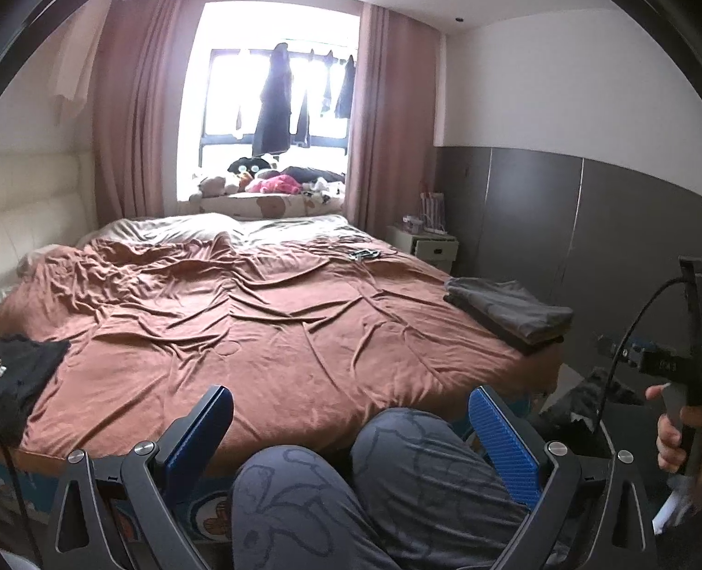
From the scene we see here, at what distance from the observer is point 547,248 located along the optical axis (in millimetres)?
1319

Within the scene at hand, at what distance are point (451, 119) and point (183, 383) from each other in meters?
2.353

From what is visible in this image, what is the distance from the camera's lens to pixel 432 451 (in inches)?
10.80

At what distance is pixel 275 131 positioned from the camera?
6.528ft

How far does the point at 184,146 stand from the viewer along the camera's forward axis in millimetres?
1608

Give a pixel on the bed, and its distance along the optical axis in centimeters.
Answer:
[263, 334], 59.0 centimeters

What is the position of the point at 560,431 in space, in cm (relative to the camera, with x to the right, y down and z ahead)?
(83.6, 56.2, 77.9)

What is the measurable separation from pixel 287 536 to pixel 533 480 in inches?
9.34

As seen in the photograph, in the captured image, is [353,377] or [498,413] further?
[353,377]

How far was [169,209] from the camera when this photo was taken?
61.86 inches

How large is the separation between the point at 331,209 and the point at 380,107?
2.722 ft

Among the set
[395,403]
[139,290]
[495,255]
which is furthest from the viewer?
[495,255]

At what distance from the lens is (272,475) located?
0.248 meters

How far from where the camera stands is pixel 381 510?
23.7 centimetres

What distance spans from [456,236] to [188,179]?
80.04 inches

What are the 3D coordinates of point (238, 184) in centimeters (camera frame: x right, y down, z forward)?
(-75.5, -69.0, 173.2)

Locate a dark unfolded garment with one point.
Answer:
(19, 376)

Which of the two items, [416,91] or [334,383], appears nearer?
[334,383]

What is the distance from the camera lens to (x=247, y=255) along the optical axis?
105.8cm
